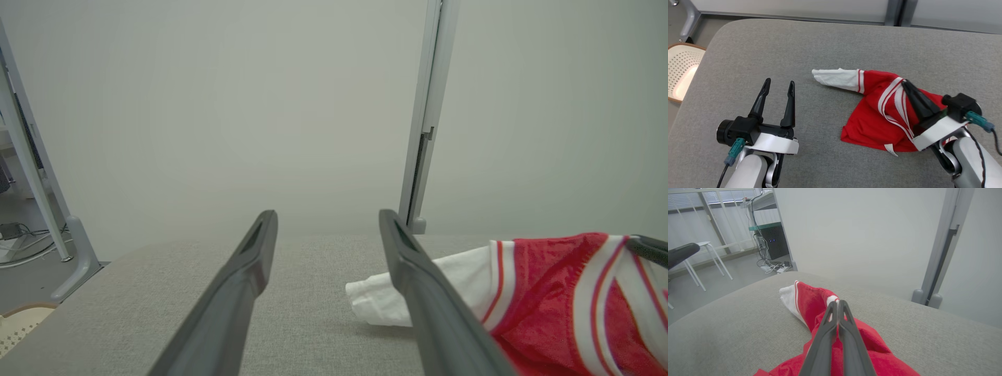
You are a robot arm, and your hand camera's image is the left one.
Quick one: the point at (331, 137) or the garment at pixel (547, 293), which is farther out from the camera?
the point at (331, 137)

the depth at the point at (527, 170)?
approx. 707 mm

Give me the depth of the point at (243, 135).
approx. 647 mm

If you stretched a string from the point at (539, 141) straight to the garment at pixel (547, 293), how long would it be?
approx. 652 mm

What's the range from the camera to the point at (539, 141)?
approx. 672 mm

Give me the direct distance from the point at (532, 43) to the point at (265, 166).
approx. 712 mm

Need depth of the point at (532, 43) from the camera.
approx. 576 mm

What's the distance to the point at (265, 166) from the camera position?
approx. 685 mm

